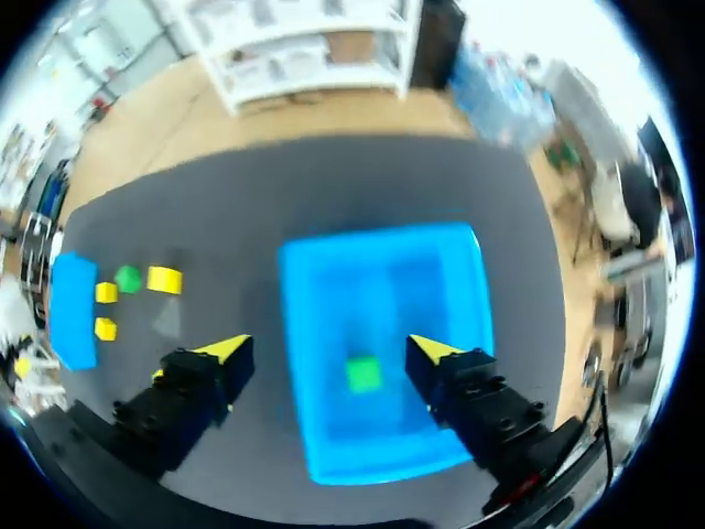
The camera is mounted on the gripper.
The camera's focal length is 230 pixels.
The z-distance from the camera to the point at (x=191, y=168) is 30 cm.
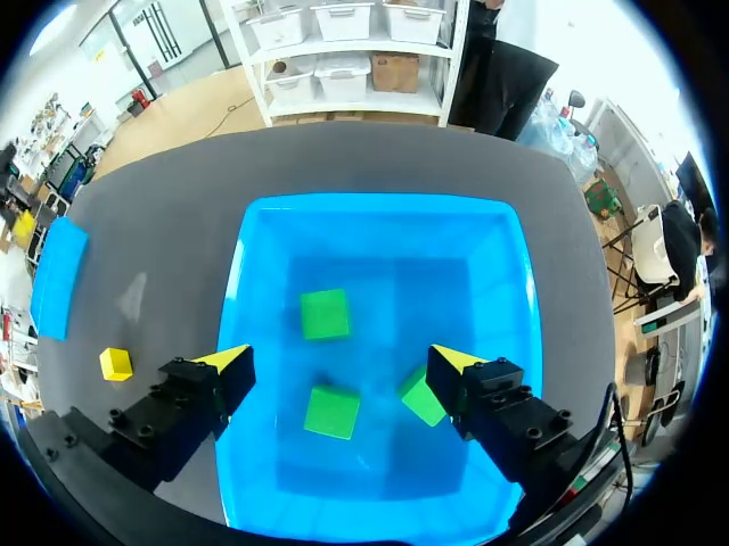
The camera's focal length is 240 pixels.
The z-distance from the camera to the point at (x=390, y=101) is 113 cm.
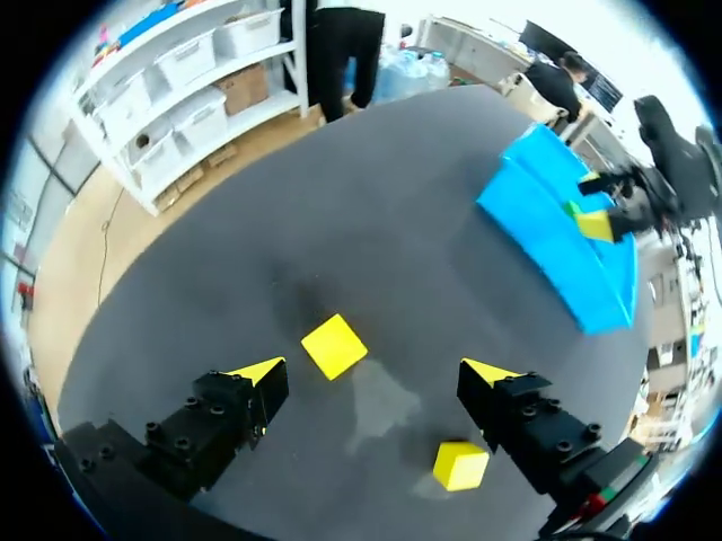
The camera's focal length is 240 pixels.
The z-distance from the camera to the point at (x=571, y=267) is 17 cm.
